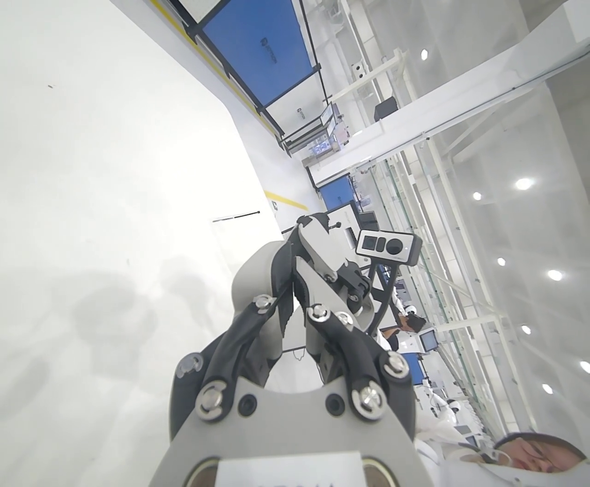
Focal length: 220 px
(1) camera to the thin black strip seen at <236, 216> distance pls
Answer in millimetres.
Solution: 397 millimetres
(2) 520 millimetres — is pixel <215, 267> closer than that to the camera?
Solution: yep
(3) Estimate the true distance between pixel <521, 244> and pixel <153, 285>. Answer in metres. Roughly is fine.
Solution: 4.44 metres
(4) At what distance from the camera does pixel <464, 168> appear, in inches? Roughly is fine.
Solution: 139 inches
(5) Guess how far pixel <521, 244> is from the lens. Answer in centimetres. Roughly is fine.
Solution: 296 centimetres
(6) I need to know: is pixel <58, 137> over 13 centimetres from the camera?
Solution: yep
